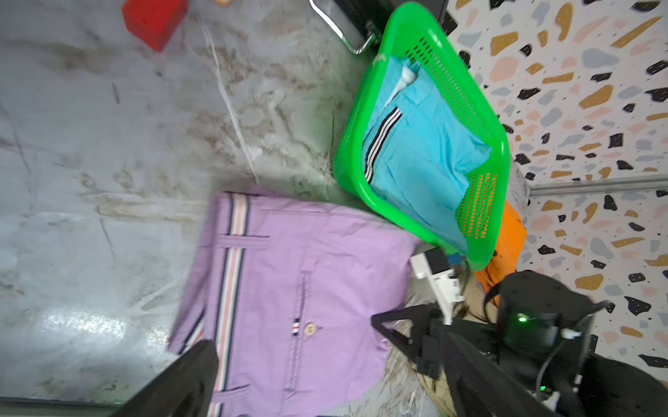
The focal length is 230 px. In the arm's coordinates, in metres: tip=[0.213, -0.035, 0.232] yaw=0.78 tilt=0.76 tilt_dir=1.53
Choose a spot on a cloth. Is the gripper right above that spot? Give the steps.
Cloth: pixel (300, 267)
Where the gripper would land: (234, 268)
Error right in the picture ~ 0.072 m
Error up in the picture ~ -0.007 m
Picture right, in the arm's axes = (cos(yaw), sin(yaw)) = (cos(0.78), sin(0.78)) = (0.711, 0.703)
Picture up, in the arm's axes = (-sin(yaw), cos(yaw)) = (-0.703, 0.711)
Move = error right * picture right + error up * picture up = 0.072 * (0.711, 0.703) + (-0.007) * (-0.703, 0.711) = (0.056, 0.046) m
Goal = tip + move = (0.213, -0.035) + (0.056, 0.046) = (0.269, 0.011) m
Length of the move = sqrt(0.056**2 + 0.046**2) = 0.072 m
Lined up (within 0.02 m)? 0.072 >= 0.02, so no
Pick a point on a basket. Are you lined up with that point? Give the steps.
Basket: pixel (414, 37)
Where the gripper would land: (234, 268)
Error right in the picture ~ 0.220 m
Error up in the picture ~ 0.280 m
Picture right, in the arm's axes = (cos(yaw), sin(yaw)) = (cos(0.78), sin(0.78)) = (0.711, 0.703)
Picture up, in the arm's axes = (-sin(yaw), cos(yaw)) = (-0.703, 0.711)
Move = error right * picture right + error up * picture up = 0.220 * (0.711, 0.703) + 0.280 * (-0.703, 0.711) = (-0.040, 0.354) m
Goal = tip + move = (0.213, -0.035) + (-0.040, 0.354) = (0.173, 0.319) m
Length of the move = sqrt((-0.040)**2 + 0.354**2) = 0.356 m
Lined up (within 0.02 m)? 0.356 >= 0.02, so no
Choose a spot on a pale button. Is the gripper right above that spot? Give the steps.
Pale button: pixel (309, 329)
Where the gripper would land: (234, 268)
Error right in the picture ~ 0.090 m
Error up in the picture ~ -0.082 m
Picture right, in the arm's axes = (cos(yaw), sin(yaw)) = (cos(0.78), sin(0.78)) = (0.711, 0.703)
Picture up, in the arm's axes = (-sin(yaw), cos(yaw)) = (-0.703, 0.711)
Move = error right * picture right + error up * picture up = 0.090 * (0.711, 0.703) + (-0.082) * (-0.703, 0.711) = (0.122, 0.005) m
Goal = tip + move = (0.213, -0.035) + (0.122, 0.005) = (0.335, -0.030) m
Length of the move = sqrt(0.122**2 + 0.005**2) = 0.122 m
Lined up (within 0.02 m)? 0.122 >= 0.02, so no
